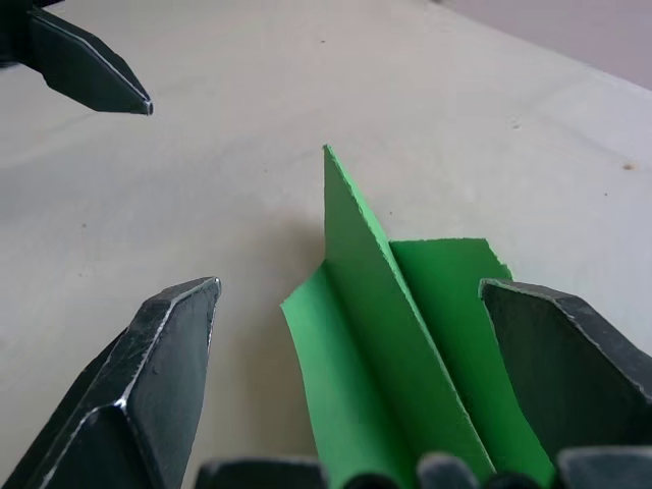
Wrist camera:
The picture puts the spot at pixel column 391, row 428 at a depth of 5 in.
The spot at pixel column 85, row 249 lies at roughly 8 in from the camera.
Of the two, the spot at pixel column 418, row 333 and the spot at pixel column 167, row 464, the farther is the spot at pixel column 418, row 333.
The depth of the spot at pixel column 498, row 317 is 4 in.
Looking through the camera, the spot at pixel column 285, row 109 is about 10 in away.
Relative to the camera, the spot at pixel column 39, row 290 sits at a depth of 7 in.
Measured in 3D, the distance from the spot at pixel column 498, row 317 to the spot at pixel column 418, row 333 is 1 in.
